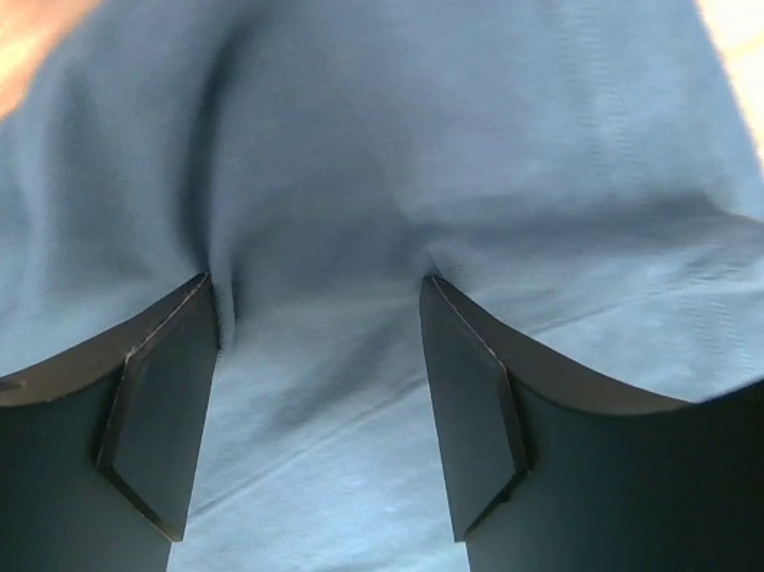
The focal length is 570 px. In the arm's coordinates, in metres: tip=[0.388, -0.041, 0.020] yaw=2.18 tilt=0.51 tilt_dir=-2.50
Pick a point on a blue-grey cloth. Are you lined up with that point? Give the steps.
Blue-grey cloth: pixel (351, 90)
Going straight down, the gripper lands at: (319, 282)
Gap right in the image ≈ 0.007 m
Gap up in the image ≈ 0.051 m
Image right, in the arm's axes = (cos(yaw), sin(yaw)) = (cos(2.18), sin(2.18)) = (-0.572, 0.820)
Image up, in the arm's axes = (-sin(yaw), cos(yaw)) = (-0.820, -0.572)
Move = gap right × image right + gap up × image up = 0.007 × (-0.572, 0.820) + 0.051 × (-0.820, -0.572) = (-0.046, -0.023) m
Goal = tip + move = (0.388, -0.041) + (-0.046, -0.023) = (0.342, -0.064) m
Length of the move = √((-0.046)² + (-0.023)²) = 0.051 m
Lined up (within 0.02 m)? 0.051 ≥ 0.02, so no
